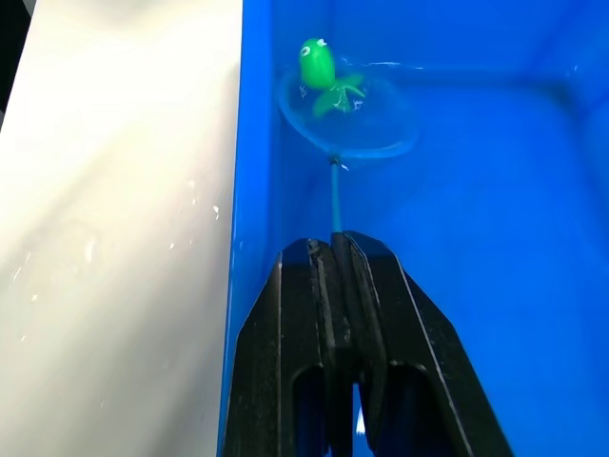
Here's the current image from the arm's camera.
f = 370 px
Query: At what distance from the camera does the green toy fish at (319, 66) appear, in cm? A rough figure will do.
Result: about 16 cm
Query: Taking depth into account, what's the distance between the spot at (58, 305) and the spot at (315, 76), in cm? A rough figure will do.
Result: about 16 cm
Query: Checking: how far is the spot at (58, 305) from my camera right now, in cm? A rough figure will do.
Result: about 18 cm
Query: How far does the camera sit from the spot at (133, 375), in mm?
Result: about 168 mm
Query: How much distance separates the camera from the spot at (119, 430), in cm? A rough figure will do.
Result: about 16 cm
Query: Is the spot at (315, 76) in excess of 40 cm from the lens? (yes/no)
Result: no
